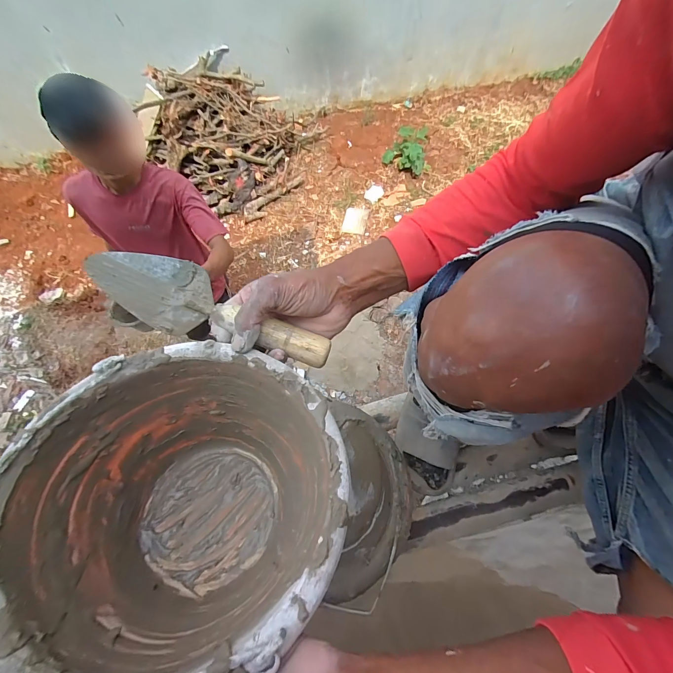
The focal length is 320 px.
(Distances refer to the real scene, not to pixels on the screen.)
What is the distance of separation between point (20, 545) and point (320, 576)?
21.6 cm

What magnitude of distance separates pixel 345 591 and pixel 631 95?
0.558 m

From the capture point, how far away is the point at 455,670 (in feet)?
0.659

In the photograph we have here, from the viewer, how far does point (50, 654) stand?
0.198 m

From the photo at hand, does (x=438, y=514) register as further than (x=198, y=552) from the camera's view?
Yes

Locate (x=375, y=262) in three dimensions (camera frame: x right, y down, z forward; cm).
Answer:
(4.1, -7.8, 33.9)

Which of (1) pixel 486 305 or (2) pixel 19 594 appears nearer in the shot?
(1) pixel 486 305

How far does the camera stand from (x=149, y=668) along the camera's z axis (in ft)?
0.690

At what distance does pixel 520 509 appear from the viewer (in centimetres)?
60.0

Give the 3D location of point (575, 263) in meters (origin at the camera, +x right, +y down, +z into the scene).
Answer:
(0.132, -0.040, 0.179)

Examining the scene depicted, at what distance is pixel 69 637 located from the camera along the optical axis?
0.705 ft

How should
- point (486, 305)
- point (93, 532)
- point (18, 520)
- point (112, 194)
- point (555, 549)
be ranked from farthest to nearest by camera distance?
point (555, 549) > point (112, 194) > point (93, 532) > point (18, 520) > point (486, 305)

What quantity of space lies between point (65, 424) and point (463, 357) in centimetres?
31.8

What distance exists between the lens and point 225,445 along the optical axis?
41.7cm

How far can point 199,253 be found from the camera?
4.565ft

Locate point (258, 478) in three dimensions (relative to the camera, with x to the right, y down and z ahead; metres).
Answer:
(-0.097, 0.177, 0.404)

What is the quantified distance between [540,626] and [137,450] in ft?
1.257

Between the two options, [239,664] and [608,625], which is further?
[608,625]

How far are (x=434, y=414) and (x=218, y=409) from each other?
0.794 ft

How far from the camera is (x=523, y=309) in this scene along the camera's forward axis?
0.178 meters

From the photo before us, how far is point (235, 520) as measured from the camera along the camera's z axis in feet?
1.244

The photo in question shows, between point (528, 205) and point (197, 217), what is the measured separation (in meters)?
1.155

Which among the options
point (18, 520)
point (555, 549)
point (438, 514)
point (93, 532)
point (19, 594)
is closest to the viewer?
point (19, 594)
